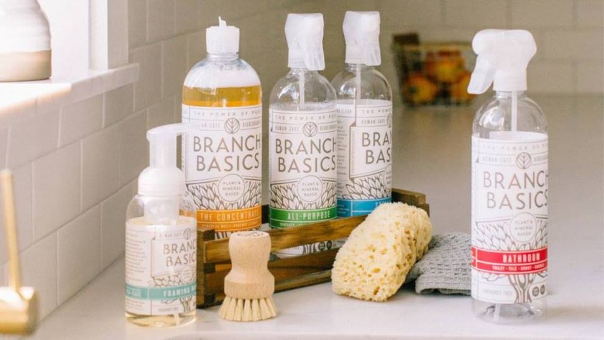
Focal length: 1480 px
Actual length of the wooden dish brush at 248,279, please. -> about 0.3 feet
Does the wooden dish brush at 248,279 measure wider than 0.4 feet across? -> nope
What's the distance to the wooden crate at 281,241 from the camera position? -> about 5.1 feet
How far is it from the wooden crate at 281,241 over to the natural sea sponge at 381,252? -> about 0.4 feet
